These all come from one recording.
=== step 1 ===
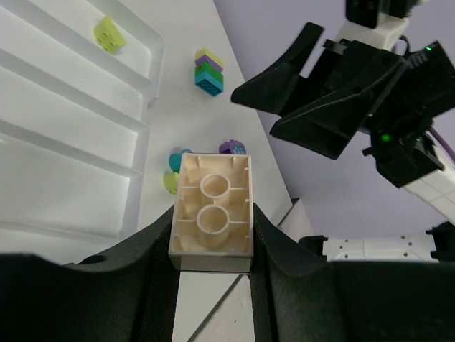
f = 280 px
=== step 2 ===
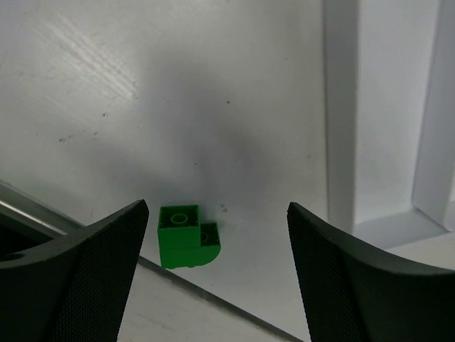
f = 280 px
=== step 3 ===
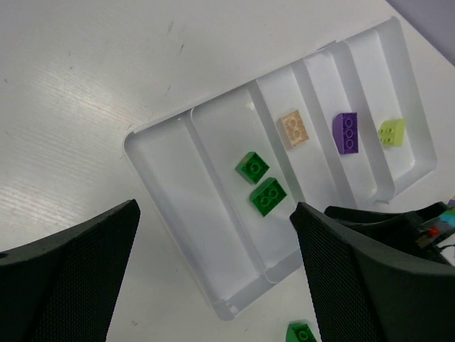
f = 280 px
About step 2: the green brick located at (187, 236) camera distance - 21.1 cm
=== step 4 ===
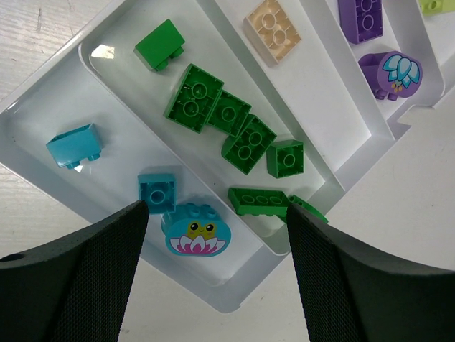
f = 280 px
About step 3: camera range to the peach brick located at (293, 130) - 39.7 cm
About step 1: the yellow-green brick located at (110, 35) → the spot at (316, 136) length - 36.2 cm
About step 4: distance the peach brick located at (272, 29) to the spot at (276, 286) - 29.7 cm
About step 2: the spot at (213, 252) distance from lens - 22.1 cm
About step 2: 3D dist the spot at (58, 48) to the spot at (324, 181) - 22.1 cm
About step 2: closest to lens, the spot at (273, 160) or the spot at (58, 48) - the spot at (58, 48)
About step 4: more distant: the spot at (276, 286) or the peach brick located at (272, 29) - the spot at (276, 286)
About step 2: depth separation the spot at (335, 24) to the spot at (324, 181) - 5.8 cm
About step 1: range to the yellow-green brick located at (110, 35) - 43.1 cm
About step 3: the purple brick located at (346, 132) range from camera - 44.2 cm
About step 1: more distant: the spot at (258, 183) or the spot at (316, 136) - the spot at (258, 183)
